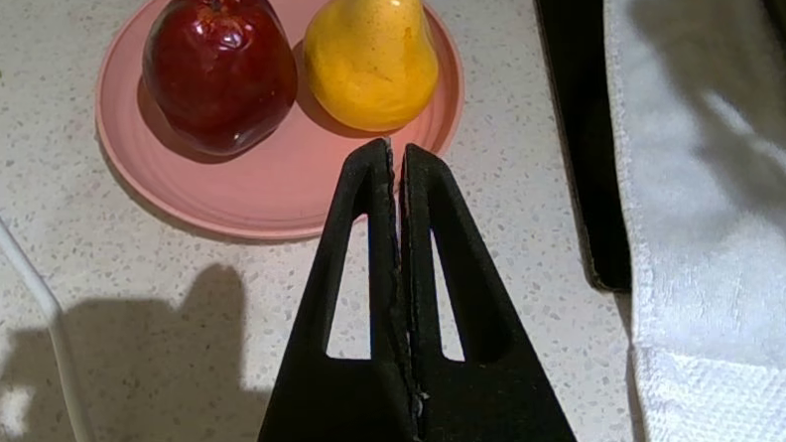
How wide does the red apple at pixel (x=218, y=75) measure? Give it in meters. 0.074 m
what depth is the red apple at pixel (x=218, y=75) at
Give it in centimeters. 28.8 cm
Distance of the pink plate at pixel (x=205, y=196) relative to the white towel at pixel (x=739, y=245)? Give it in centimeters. 26.6 cm
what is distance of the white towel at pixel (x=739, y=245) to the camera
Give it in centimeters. 31.5 cm
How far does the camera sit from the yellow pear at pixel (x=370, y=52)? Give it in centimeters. 30.3 cm
